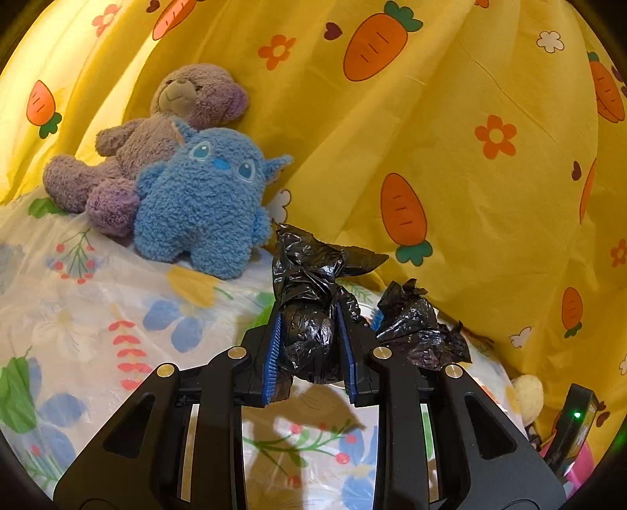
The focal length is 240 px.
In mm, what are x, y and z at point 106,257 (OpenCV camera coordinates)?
(-242, 8, 206)

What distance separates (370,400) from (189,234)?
0.895 feet

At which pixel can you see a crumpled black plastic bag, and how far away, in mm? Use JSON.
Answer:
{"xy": [310, 334], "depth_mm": 100}

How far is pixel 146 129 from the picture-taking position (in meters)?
0.31

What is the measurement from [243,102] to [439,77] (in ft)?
1.17

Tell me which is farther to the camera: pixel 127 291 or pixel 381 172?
pixel 381 172

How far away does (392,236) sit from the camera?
405 mm

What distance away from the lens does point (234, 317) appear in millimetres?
250

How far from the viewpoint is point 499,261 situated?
0.996 ft

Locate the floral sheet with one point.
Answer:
(98, 314)

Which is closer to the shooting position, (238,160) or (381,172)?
(238,160)

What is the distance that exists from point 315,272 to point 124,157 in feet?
1.39

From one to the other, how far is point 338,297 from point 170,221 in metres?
0.23

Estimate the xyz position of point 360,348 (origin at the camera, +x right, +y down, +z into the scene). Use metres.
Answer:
(0.019, 0.036, 0.082)

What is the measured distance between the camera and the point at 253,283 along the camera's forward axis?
1.039 feet

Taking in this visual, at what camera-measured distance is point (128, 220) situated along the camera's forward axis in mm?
234

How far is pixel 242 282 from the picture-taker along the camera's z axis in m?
0.31

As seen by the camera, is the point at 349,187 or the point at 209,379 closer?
the point at 209,379

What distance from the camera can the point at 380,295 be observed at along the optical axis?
42.0cm
